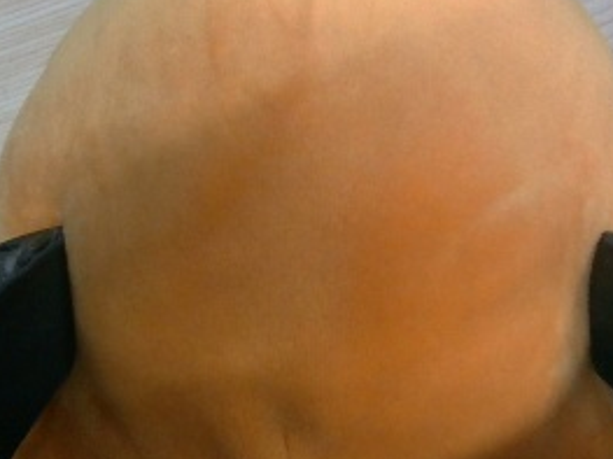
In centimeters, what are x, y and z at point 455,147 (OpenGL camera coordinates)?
(2.5, 1.4, -8.7)

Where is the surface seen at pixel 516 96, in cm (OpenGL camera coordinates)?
(3.7, 2.4, -9.1)

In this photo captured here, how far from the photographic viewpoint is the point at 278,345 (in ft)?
0.274

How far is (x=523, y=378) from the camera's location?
85mm

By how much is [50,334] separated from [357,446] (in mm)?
53

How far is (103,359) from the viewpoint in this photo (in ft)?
0.284

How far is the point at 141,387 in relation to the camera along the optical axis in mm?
85

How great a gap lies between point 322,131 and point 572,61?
0.165 ft

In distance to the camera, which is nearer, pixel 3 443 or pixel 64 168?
pixel 3 443

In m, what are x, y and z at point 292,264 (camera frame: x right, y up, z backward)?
(-0.002, -0.006, -0.085)

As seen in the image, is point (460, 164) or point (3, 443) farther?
point (460, 164)

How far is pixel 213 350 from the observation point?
0.276 feet

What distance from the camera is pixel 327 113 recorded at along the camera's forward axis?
0.087m

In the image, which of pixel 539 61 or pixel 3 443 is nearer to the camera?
pixel 3 443

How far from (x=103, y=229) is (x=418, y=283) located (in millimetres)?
55

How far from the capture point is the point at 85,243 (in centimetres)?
8.9

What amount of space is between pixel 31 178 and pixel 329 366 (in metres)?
0.067

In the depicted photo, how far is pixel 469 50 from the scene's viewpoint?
9.1cm

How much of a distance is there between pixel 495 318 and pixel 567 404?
19 millimetres

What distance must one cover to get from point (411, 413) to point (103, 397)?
0.174 feet

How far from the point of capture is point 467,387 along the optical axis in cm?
8.4
